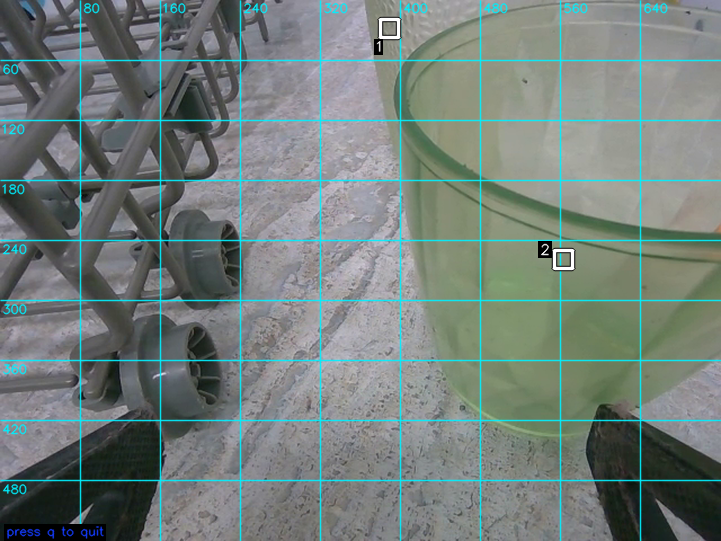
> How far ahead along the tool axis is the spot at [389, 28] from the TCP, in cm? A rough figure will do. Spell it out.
Twelve centimetres
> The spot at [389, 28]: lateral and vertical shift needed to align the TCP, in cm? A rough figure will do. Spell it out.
Right by one centimetre, up by eight centimetres
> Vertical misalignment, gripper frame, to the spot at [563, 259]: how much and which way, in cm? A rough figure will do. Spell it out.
Up by five centimetres
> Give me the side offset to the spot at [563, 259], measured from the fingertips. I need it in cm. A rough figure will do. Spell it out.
Right by three centimetres
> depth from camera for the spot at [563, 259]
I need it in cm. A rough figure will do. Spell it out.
Seven centimetres
